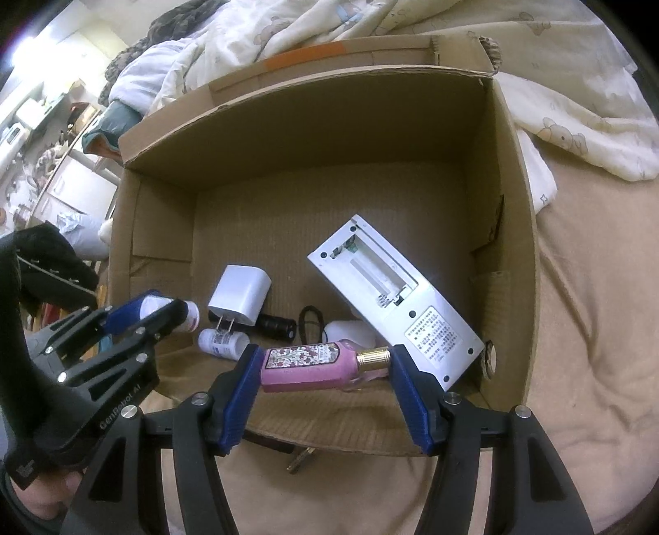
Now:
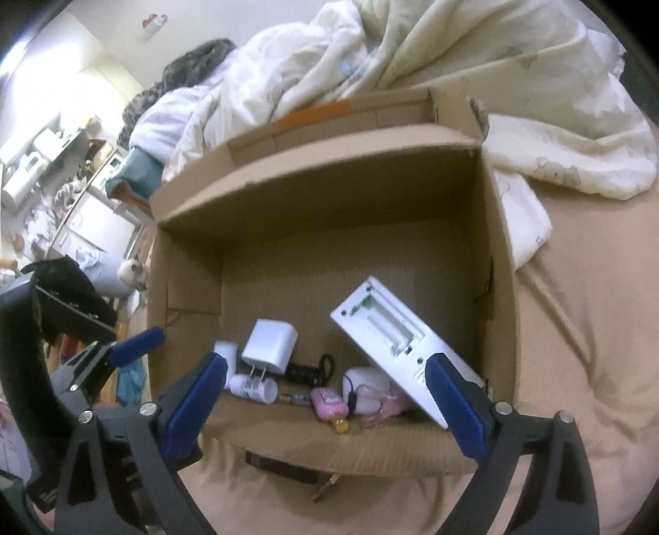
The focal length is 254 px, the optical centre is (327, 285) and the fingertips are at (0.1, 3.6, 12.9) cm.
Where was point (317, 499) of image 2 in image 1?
[293, 471]
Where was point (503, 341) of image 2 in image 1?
[515, 295]
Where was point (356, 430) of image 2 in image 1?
[336, 394]
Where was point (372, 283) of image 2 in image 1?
[357, 222]
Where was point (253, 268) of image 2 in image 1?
[227, 210]
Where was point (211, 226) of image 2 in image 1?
[182, 162]
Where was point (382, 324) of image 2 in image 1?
[369, 270]
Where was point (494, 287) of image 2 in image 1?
[503, 232]
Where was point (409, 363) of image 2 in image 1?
[400, 316]
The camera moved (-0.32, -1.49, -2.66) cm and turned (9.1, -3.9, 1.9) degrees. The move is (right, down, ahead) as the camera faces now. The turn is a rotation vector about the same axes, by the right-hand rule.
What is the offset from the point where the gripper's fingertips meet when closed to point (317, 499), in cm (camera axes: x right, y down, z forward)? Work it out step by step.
Same point in image 1: (293, 471)
Lens distortion: too large to triangulate
Depth ≈ 17.8 cm
Right of the camera ≈ -1.0 cm
Down from the camera ≈ 20.5 cm
Offset = (right, down, depth) - fingertips = (-1.0, 20.5, 17.8) - (0.1, 3.6, 12.9) = (-1.1, 16.9, 4.9) cm
Would closing now pinch that exact spot? no
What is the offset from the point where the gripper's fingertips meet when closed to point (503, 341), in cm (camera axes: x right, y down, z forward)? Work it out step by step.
Same point in image 1: (515, 295)
Lens distortion: noticeable, but triangulation still works here
Without the rotation = (515, 295) rotated by (-9.1, 3.9, -1.9) degrees = (548, 331)
Parallax in x = 548 - 503 = 45 px
Pixels from centre = 548 - 327 = 221 px
Depth = (focal length * move right - pixels from centre * move ahead) / parallax = (254 * (-0.32) - 221 * (-2.66)) / 45 = (-81.28 - (-587.86)) / 45 = 506.58 / 45 = 11.3 cm
Right of the camera ≈ 9.7 cm
Down from the camera ≈ 3.1 cm
Offset = (right, down, depth) - fingertips = (9.7, 3.1, 11.3) - (0.1, 3.6, 12.9) = (9.6, -0.5, -1.6) cm
Would closing now pinch that exact spot? no
